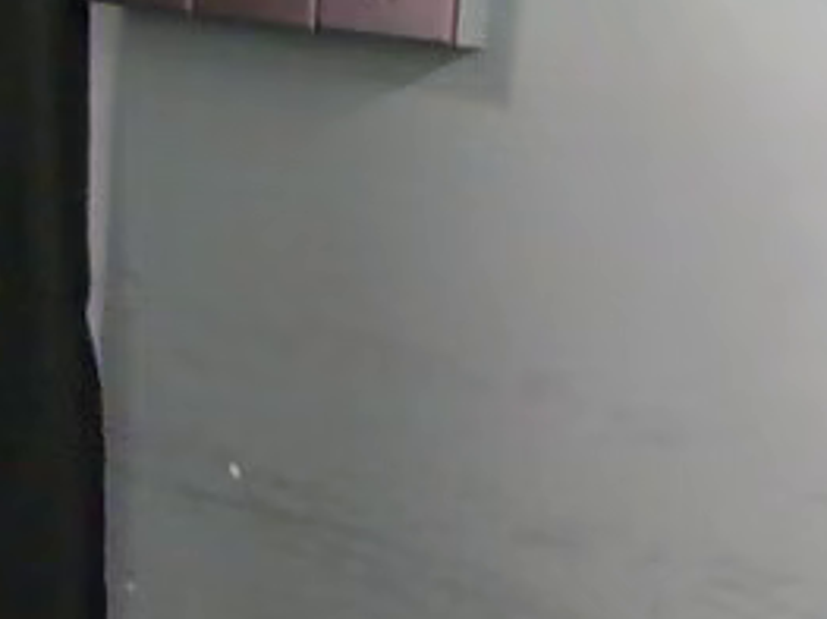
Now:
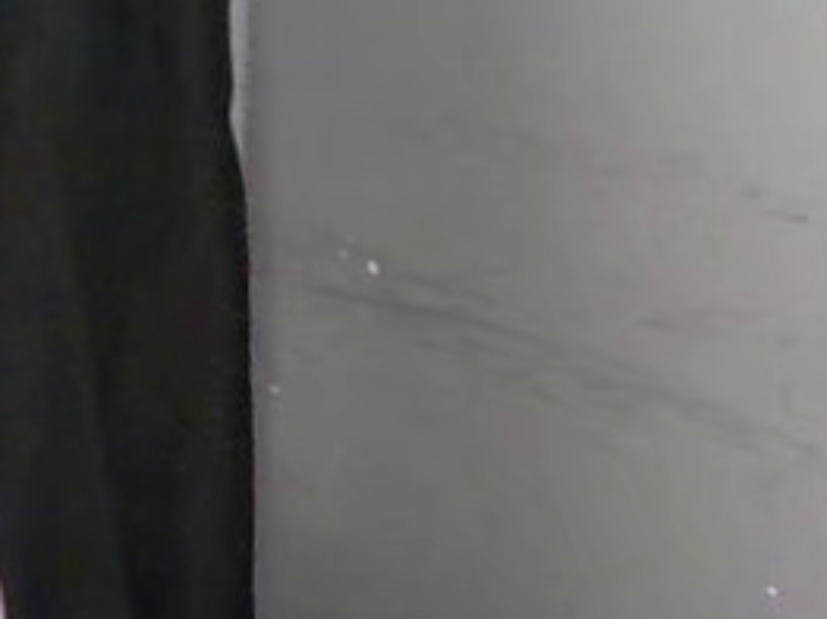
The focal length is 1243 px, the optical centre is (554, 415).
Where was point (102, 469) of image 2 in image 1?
out of view
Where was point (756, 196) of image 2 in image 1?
[624, 416]
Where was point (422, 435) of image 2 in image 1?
out of view
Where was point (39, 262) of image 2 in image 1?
out of view
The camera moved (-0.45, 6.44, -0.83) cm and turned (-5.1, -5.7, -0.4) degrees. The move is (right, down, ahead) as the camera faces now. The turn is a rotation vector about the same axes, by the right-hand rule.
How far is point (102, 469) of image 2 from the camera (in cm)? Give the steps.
Same point in image 1: out of view, so can't triangulate
Depth by eye ≈ 91.8 cm
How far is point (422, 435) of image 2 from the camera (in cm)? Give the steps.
Same point in image 1: out of view, so can't triangulate
Depth by eye ≈ 87.7 cm
